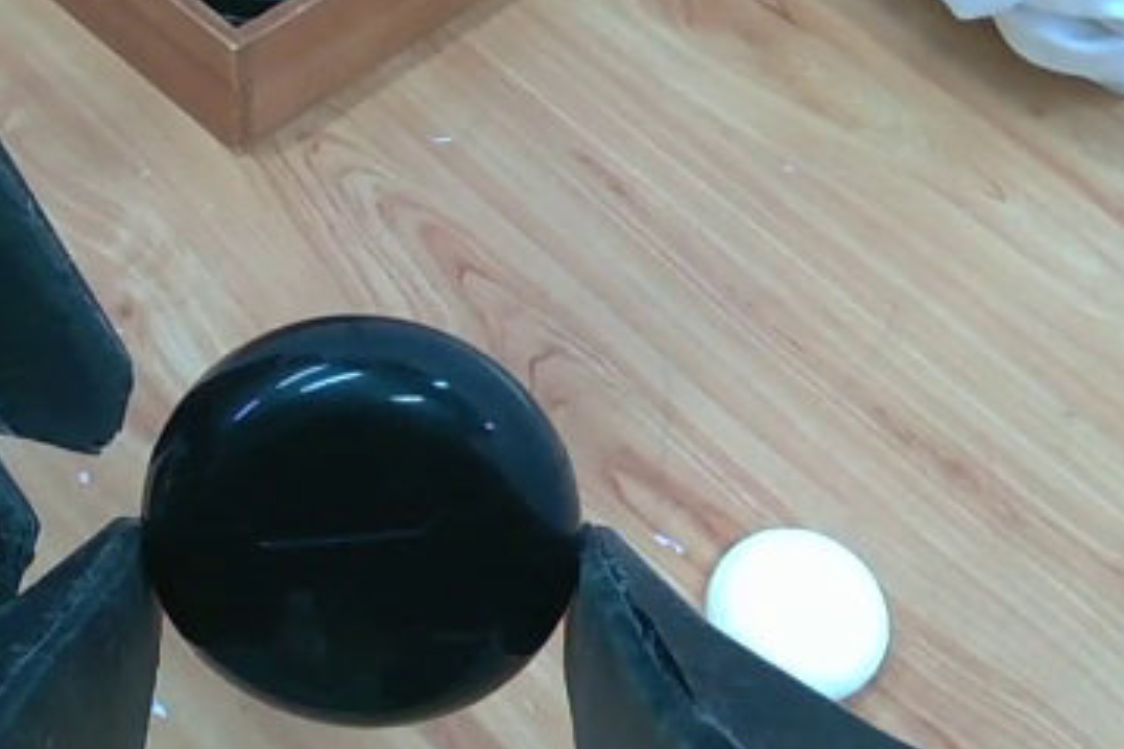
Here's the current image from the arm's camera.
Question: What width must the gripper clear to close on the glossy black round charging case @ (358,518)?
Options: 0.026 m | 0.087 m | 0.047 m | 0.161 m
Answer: 0.047 m

